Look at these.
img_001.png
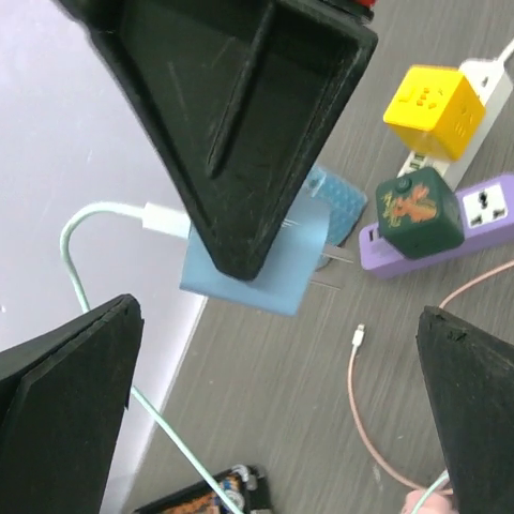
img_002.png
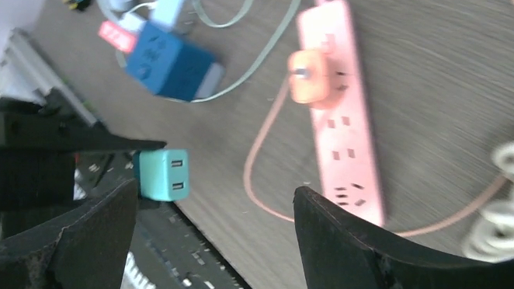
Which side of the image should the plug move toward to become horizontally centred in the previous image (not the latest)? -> left
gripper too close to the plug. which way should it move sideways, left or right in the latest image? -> right
